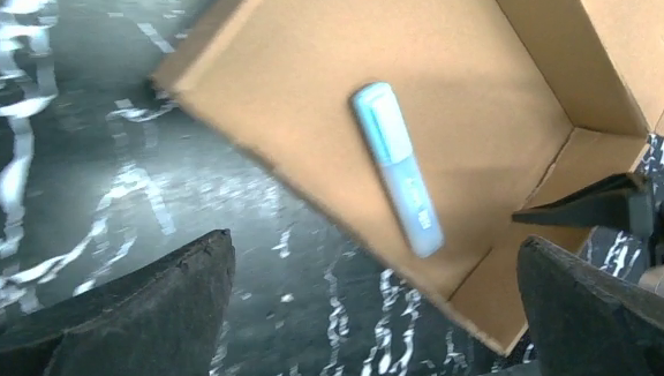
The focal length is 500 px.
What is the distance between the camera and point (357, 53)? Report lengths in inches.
11.1 in.
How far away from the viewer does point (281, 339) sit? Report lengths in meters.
0.310 m.
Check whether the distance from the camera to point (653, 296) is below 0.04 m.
No.
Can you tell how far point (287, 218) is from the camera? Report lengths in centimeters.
29.1 cm.
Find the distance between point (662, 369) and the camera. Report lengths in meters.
0.070 m.
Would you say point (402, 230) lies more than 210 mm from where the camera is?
Yes.
